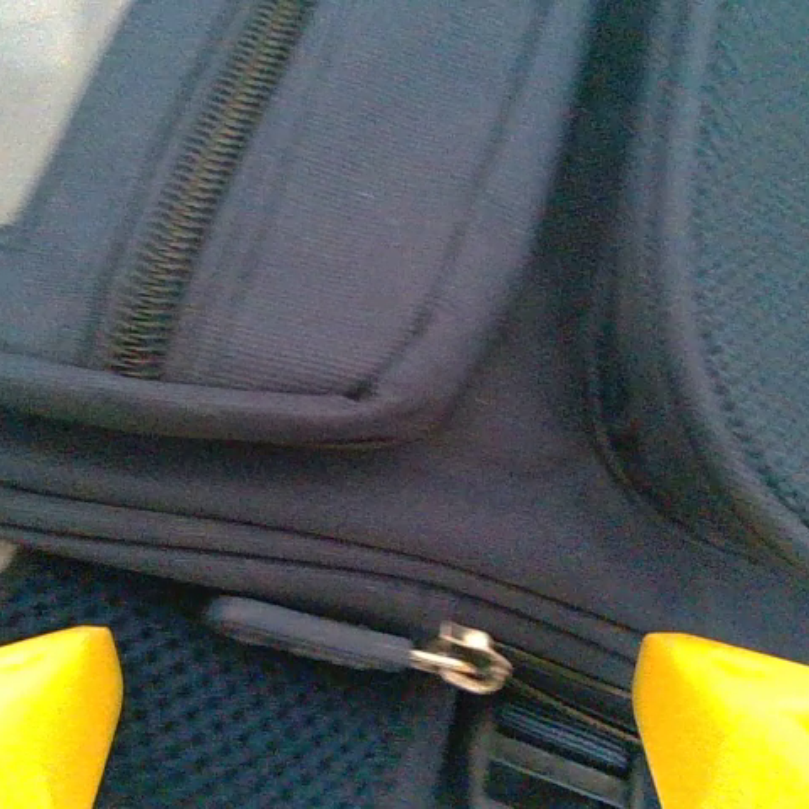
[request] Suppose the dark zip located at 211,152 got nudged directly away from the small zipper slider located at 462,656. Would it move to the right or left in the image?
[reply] left
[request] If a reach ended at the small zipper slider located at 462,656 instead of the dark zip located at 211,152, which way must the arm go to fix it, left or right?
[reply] left
